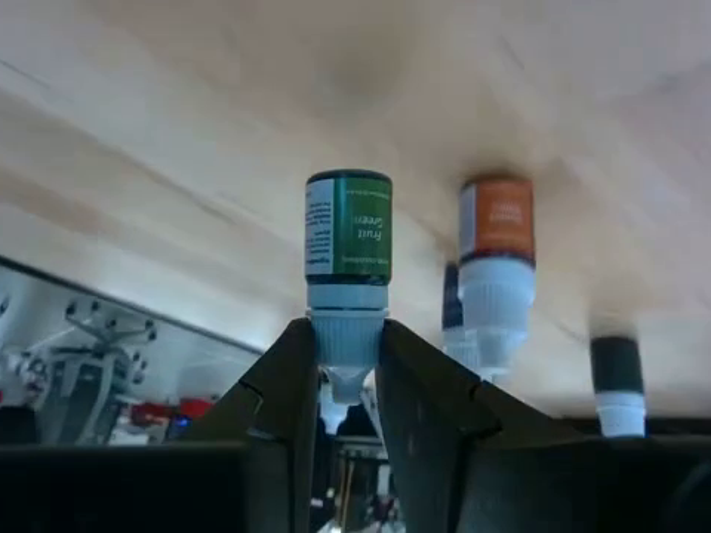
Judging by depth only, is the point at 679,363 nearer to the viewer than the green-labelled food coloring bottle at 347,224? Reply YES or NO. NO
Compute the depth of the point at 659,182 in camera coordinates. about 12.4cm
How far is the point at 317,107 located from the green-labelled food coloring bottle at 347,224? about 3.4cm
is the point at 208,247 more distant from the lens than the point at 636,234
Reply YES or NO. YES
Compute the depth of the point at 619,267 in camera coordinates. about 16.4cm
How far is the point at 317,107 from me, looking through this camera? about 11.3cm
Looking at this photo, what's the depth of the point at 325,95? about 10.9cm
